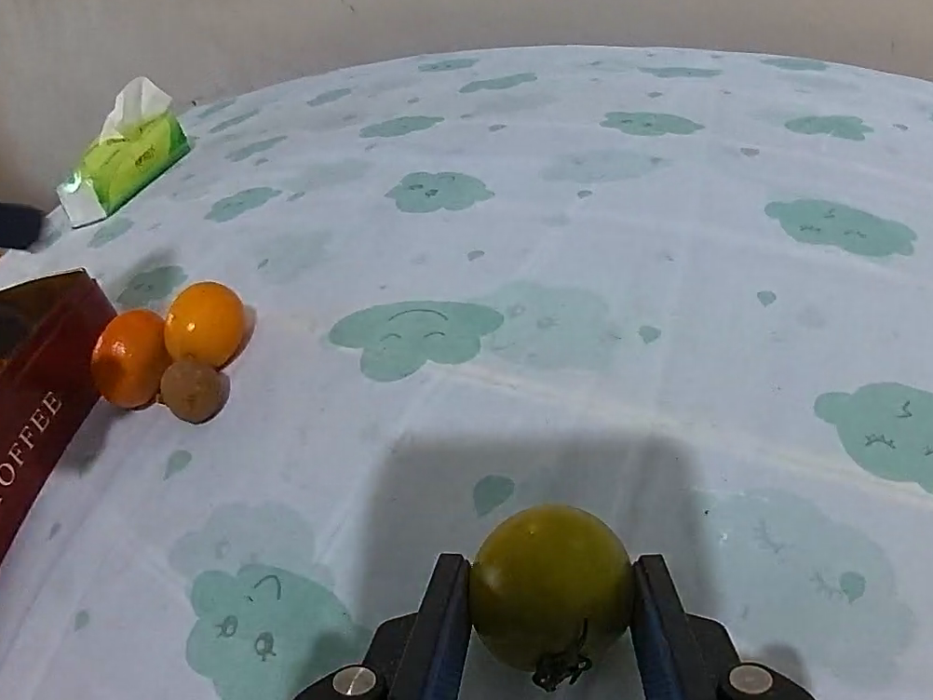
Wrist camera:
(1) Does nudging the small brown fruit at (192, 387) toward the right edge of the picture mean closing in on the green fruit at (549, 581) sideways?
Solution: yes
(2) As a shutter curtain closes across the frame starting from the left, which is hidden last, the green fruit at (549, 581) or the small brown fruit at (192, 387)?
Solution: the green fruit
